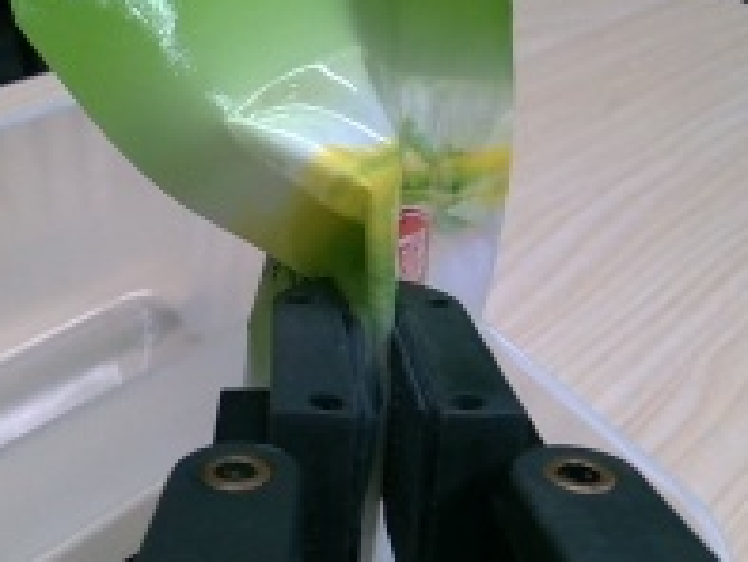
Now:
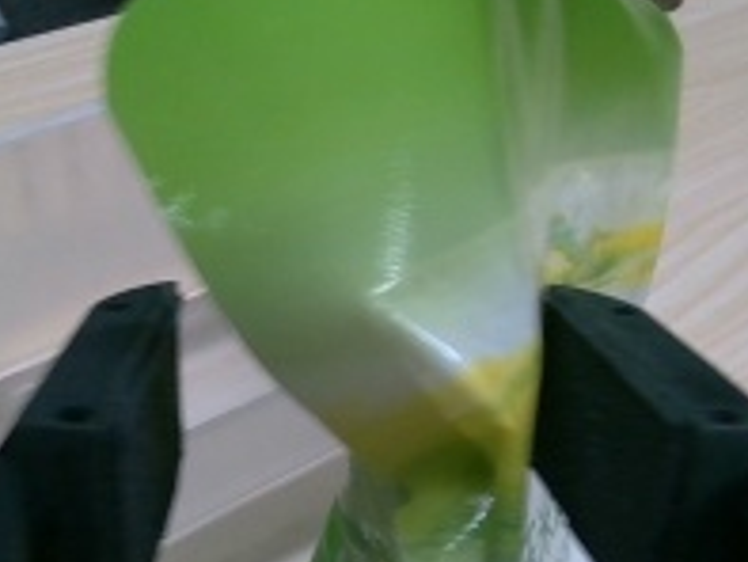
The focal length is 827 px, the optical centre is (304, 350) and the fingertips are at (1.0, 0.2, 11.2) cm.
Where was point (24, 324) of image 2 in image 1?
out of view
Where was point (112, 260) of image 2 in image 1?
out of view
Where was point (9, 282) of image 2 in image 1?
out of view
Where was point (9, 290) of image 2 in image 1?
out of view
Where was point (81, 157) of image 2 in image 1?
out of view
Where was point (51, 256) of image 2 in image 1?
out of view
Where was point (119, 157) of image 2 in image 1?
out of view
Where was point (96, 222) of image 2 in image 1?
out of view
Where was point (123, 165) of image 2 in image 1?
[0, 194]
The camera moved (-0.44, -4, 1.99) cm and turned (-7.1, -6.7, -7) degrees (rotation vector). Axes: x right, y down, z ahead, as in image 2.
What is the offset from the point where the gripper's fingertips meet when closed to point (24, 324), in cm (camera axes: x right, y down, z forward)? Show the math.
In image 1: out of view, so can't triangulate
Estimated depth ≈ 27.9 cm
Right of the camera = (x - centre x) * depth / focal length = (24 - 304) * 27.9 / 827 = -9.4 cm
Down from the camera = (y - centre y) * depth / focal length = (324 - 350) * 27.9 / 827 = -0.9 cm
From the fingertips = (right, down, depth) - fingertips = (-9.4, -0.9, 27.9) - (1.0, 0.2, 11.2) = (-10.4, -1.1, 16.7) cm
If I closed now, would that point be between the fingertips? no
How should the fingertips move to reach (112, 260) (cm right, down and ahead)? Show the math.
In image 1: out of view, so can't triangulate
Estimated depth ≈ 27.8 cm
Right of the camera = (x - centre x) * depth / focal length = (112 - 304) * 27.8 / 827 = -6.5 cm
Down from the camera = (y - centre y) * depth / focal length = (260 - 350) * 27.8 / 827 = -3.0 cm
From the fingertips = (right, down, depth) - fingertips = (-6.5, -3.0, 27.8) - (1.0, 0.2, 11.2) = (-7.5, -3.2, 16.6) cm
If I closed now, would that point be between the fingertips? no
